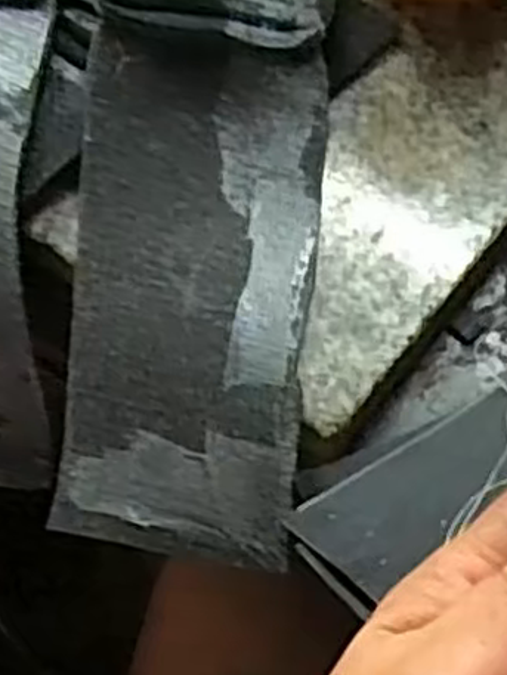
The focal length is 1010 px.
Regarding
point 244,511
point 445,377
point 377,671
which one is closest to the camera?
point 377,671

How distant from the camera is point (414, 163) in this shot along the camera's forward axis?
13.07 inches

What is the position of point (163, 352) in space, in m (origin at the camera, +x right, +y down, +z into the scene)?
(-0.026, 0.005, 0.300)

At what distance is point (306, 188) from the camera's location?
0.326 meters

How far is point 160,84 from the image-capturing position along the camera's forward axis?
1.092 feet

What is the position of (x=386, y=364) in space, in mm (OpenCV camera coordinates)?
(39, 8, 297)

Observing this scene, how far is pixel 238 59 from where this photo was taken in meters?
0.333

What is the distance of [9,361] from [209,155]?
0.090 meters

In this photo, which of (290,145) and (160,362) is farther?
(290,145)

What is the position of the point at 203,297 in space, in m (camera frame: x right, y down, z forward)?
(-0.015, -0.011, 0.307)

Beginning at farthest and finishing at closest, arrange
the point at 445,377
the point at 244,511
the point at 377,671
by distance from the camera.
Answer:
the point at 445,377, the point at 244,511, the point at 377,671

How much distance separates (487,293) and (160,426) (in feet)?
0.378

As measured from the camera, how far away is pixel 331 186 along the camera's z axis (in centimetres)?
32.8

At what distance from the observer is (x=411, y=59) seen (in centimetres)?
35.3

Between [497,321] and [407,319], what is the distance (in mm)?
37

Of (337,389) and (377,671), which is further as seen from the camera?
(337,389)

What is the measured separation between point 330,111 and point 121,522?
0.151 meters

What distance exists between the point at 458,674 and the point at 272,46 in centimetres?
21.5

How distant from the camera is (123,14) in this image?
1.083 ft

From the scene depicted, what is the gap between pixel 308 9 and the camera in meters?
0.340

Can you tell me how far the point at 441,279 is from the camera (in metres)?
0.309

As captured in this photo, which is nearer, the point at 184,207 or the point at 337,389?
the point at 337,389

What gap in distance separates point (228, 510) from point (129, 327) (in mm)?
63
